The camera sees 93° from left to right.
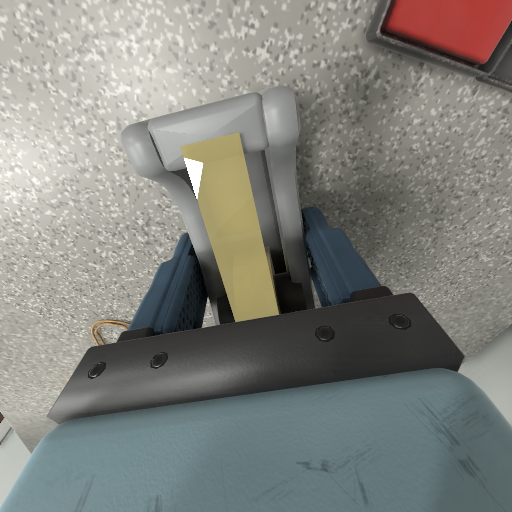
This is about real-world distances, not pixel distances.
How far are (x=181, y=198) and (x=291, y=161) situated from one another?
2.00 inches

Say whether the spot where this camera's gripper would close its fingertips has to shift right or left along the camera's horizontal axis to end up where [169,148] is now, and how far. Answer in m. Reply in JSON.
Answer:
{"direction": "left", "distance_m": 0.026}

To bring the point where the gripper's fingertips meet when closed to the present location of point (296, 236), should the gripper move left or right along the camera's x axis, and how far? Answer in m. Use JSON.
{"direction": "right", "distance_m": 0.022}

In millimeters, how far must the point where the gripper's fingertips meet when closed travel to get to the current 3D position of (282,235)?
34

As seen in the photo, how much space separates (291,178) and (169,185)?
0.05m

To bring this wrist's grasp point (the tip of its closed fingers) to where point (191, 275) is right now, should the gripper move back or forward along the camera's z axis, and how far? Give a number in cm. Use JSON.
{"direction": "back", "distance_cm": 2.9}

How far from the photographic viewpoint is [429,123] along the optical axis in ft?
0.53

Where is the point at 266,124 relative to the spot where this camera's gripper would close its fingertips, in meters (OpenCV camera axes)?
(0.005, -0.030, -0.078)

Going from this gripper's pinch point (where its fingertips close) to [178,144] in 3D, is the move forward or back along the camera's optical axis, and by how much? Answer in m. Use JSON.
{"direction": "back", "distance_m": 0.075}

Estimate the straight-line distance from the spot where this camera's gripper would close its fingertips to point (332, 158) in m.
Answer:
0.08

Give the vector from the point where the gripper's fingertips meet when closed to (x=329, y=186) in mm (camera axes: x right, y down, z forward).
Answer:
(57, -42, 30)

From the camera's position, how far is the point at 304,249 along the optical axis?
0.12m

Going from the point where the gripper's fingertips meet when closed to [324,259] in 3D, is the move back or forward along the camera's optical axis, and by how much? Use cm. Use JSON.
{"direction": "back", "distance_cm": 5.4}

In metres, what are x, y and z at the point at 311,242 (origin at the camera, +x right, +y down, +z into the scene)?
(0.026, -0.006, 0.113)

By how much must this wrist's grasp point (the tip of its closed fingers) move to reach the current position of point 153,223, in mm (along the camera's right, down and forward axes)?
(-80, -16, 42)

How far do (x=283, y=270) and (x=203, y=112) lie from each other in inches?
3.84

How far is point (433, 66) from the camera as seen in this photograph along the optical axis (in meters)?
0.14

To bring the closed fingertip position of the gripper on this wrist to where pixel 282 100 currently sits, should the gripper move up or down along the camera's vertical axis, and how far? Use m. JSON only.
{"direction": "up", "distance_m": 0.035}

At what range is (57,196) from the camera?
0.591 feet

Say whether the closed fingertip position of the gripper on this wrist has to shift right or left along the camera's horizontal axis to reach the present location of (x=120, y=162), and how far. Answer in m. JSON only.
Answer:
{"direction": "left", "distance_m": 0.092}
